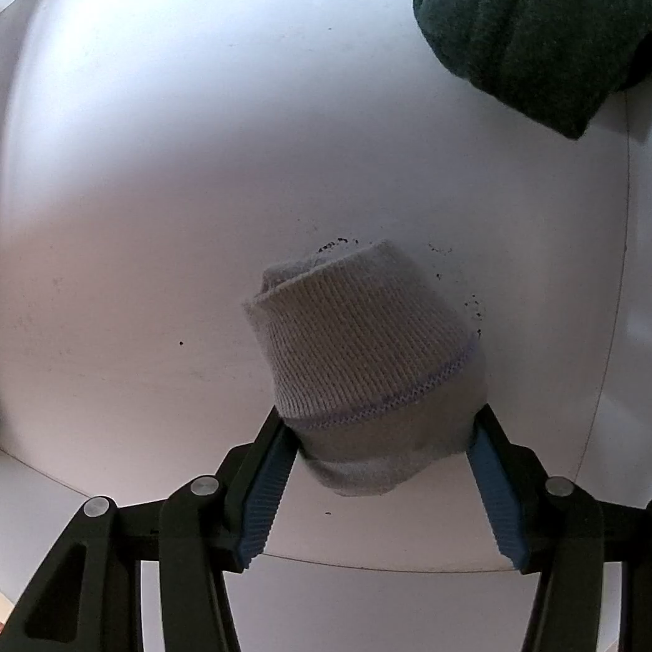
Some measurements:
Width-wise, the rolled grey sock comes in at six centimetres.
As far as I can tell, the rolled grey sock is ten centimetres from the camera.
A string stretched from the rolled grey sock at (364, 355) to the white tray at (139, 123) would measure sixteen centimetres.
The camera depth at the white tray is fourteen centimetres.
